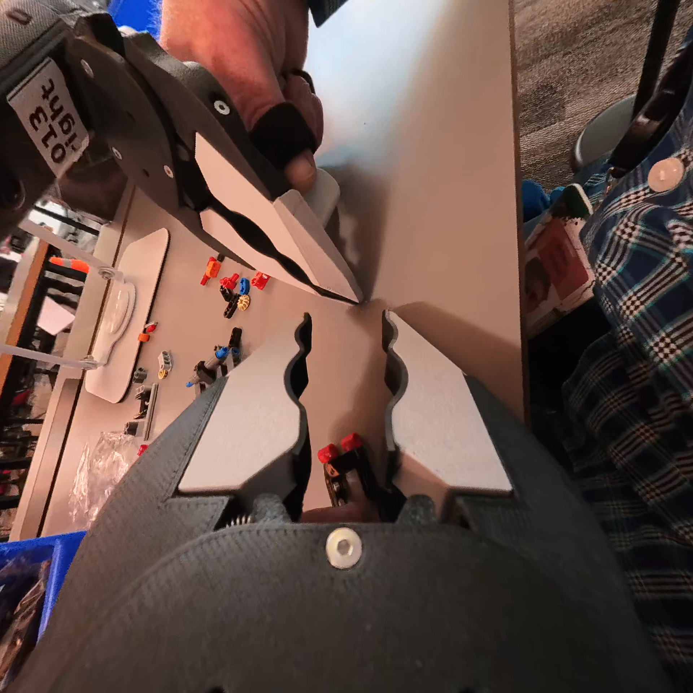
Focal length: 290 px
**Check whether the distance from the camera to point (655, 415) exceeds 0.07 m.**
Yes.

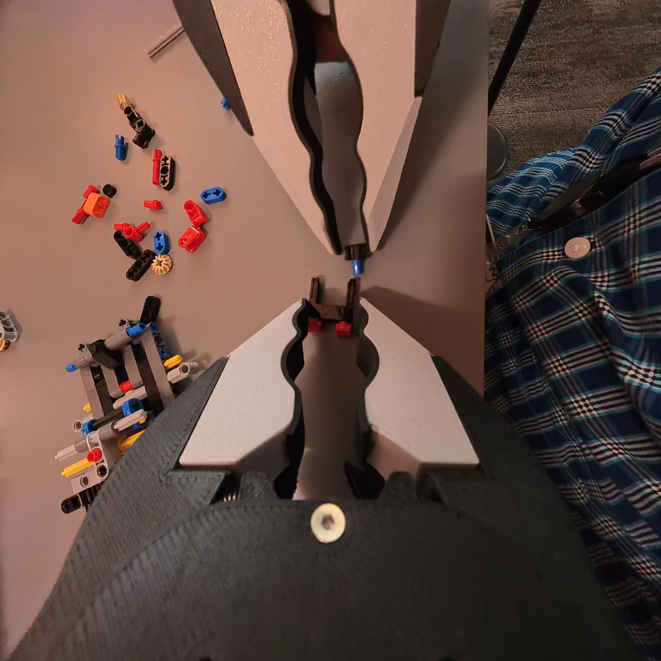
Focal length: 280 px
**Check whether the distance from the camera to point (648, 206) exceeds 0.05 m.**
Yes.

